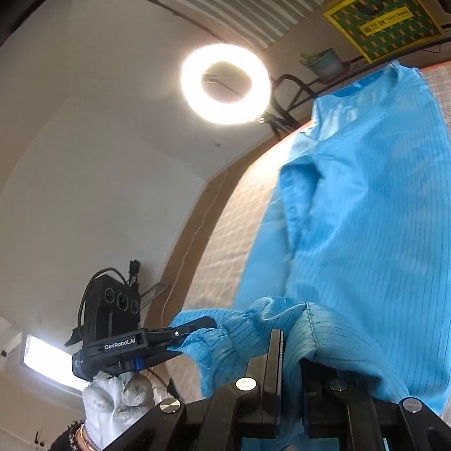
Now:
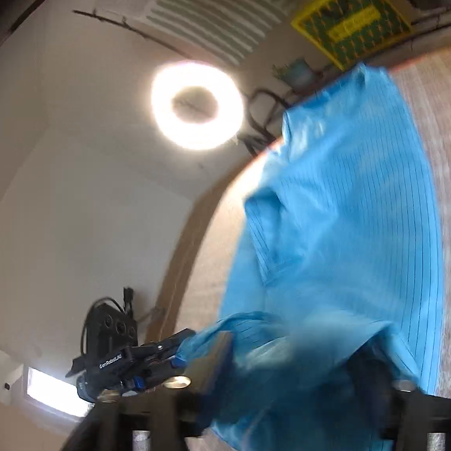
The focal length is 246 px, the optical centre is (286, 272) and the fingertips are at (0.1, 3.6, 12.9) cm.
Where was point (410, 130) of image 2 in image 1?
[440, 125]
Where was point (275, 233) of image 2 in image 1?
[307, 203]
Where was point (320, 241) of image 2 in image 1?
[351, 213]
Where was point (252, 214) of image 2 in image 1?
[285, 184]
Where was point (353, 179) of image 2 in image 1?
[386, 161]
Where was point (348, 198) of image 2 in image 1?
[380, 177]
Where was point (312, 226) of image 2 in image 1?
[345, 199]
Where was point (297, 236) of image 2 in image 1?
[330, 206]
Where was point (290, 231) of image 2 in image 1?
[325, 200]
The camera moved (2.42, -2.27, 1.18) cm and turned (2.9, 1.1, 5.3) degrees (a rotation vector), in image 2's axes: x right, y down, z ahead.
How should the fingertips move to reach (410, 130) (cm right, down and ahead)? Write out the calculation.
Same point in image 1: (440, 125)
Lens distortion: too large to triangulate
Estimated depth ≈ 17.2 cm
Right of the camera ≈ 11.0 cm
Down from the camera ≈ -12.7 cm
From the fingertips = (right, down, depth) - fingertips = (11.0, -12.7, 17.2) - (0.1, 3.6, 12.9) = (10.9, -16.3, 4.3) cm
Would closing now pinch that exact spot? no
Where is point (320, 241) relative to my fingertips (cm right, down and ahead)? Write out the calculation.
Same point in image 1: (351, 213)
Lens distortion: too large to triangulate
Estimated depth ≈ 22.6 cm
Right of the camera = (x - centre x) * depth / focal length = (320 - 286) * 22.6 / 246 = 3.1 cm
Down from the camera = (y - centre y) * depth / focal length = (241 - 272) * 22.6 / 246 = -2.8 cm
From the fingertips = (right, down, depth) - fingertips = (3.1, -2.8, 22.6) - (0.1, 3.6, 12.9) = (3.0, -6.4, 9.7) cm
Would closing now pinch that exact spot? no
